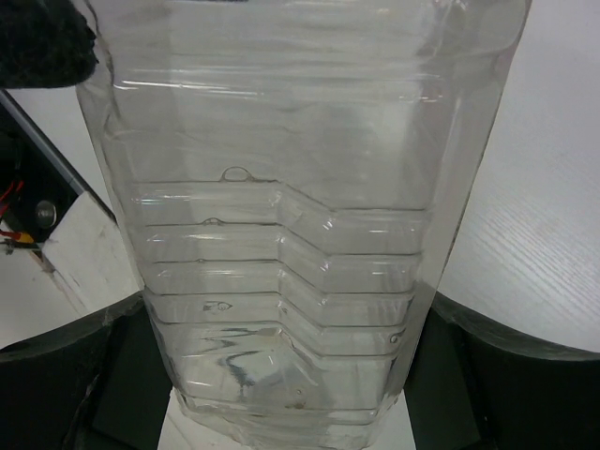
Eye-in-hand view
### Could you estimate how far point 579,342 is from the camera? (Unit: centimetres)
The camera sees point 579,342 at a depth of 24.4 cm.

### Work out how far point 501,305 is from point 579,342. (Unit: centimetres)
Straight-line distance, point 501,305 to point 579,342: 5.2 cm.

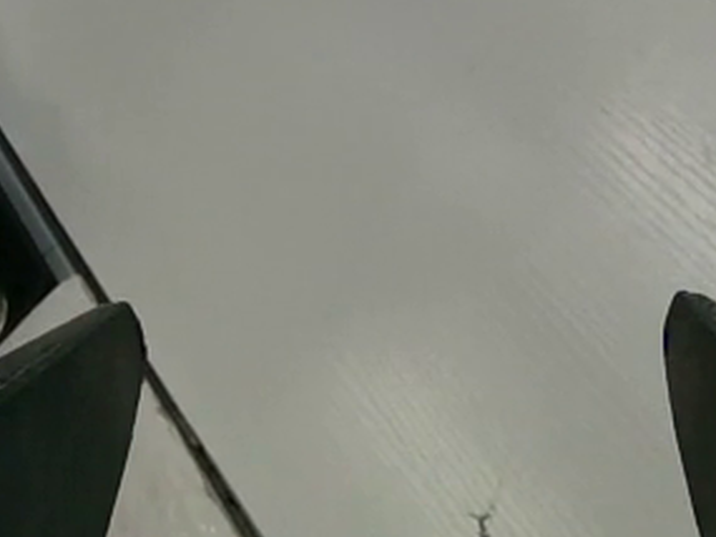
### Could you estimate how far point 697,473 is from the camera? (Unit: centimetres)
The camera sees point 697,473 at a depth of 13.2 cm.

### Work out how far point 61,282 is from point 564,470. (Unit: centimetres)
Straight-line distance, point 61,282 to point 564,470: 25.5 cm.

